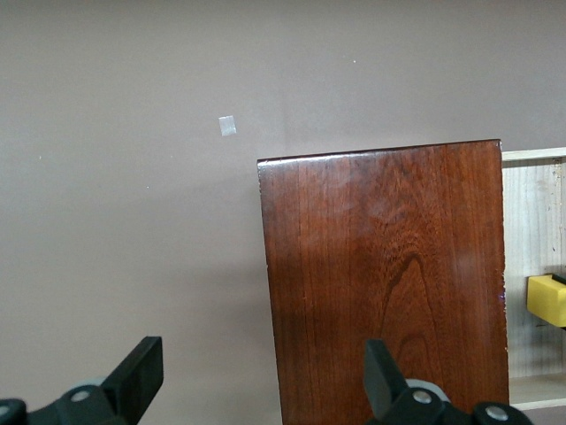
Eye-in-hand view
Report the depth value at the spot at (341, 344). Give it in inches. Roughly 14.7 in.
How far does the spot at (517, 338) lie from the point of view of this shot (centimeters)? Roughly 47.6 cm.
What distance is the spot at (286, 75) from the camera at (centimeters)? Roughly 55.2 cm.
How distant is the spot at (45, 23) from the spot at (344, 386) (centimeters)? Roughly 68.9 cm.
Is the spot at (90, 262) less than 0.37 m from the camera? No.
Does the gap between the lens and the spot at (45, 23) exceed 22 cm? Yes.
